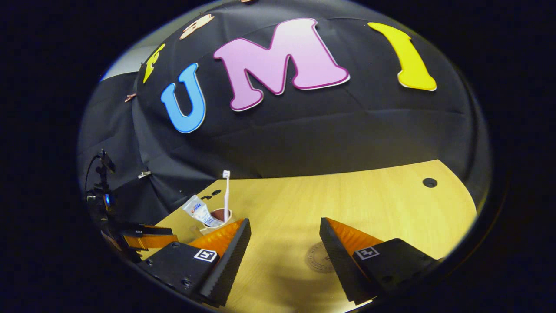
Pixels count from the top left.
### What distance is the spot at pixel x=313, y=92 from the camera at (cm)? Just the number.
31.9

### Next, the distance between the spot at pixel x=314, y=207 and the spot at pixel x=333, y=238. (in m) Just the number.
0.262

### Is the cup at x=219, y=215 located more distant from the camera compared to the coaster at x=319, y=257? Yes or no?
yes

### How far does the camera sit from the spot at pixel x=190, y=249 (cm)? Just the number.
6.3

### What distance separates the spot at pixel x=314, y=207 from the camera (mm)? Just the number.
345

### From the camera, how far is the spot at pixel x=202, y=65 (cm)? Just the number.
32.8

